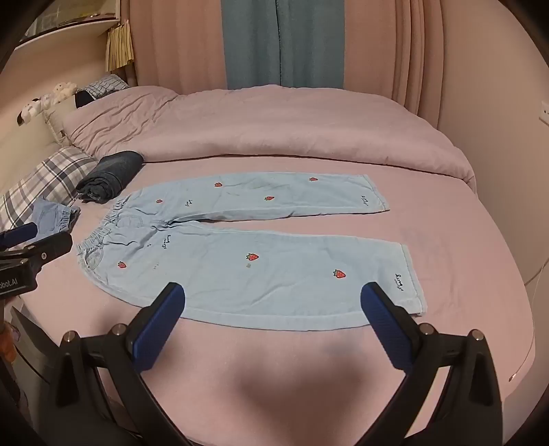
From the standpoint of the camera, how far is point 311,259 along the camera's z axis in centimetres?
32.0

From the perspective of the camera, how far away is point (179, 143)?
605 mm

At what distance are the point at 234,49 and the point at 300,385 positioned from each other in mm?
1442

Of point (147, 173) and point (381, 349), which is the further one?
point (147, 173)

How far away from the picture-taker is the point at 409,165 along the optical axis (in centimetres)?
50.1

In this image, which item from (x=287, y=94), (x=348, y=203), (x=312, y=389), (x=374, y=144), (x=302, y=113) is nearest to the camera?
(x=312, y=389)

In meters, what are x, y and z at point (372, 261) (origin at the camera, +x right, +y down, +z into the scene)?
(0.147, 0.058, 0.305)

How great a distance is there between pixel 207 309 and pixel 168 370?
0.106 m

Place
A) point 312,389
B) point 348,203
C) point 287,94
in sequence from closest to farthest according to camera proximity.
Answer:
point 312,389, point 348,203, point 287,94

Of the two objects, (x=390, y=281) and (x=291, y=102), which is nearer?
(x=390, y=281)

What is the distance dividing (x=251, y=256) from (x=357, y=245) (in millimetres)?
172

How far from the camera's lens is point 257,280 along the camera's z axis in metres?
0.298

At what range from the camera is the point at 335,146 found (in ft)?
1.746

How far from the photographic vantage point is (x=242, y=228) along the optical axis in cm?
37.9

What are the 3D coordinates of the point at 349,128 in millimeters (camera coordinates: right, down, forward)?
(211, -283, 553)

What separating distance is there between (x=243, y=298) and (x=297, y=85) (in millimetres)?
1200

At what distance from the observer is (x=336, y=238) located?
0.347 metres

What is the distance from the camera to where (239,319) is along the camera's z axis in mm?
255

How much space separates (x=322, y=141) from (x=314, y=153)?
40 millimetres

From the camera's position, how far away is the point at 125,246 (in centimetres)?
35.2

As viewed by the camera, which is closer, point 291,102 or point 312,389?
point 312,389

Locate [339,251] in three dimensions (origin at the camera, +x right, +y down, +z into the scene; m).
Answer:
(0.098, 0.043, 0.325)

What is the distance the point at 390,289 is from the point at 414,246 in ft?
0.378
